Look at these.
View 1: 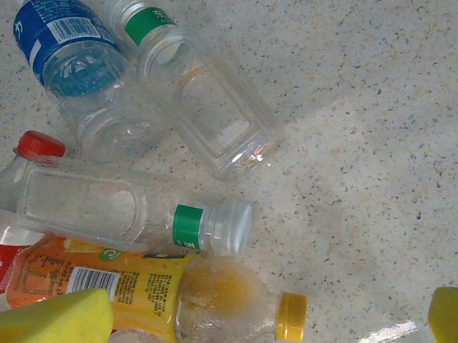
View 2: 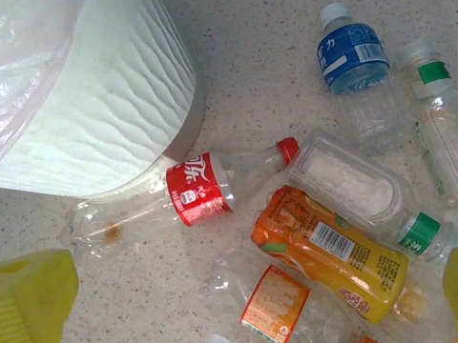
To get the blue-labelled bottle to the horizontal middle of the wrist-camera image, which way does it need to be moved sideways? Left
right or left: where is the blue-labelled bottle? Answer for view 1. Left
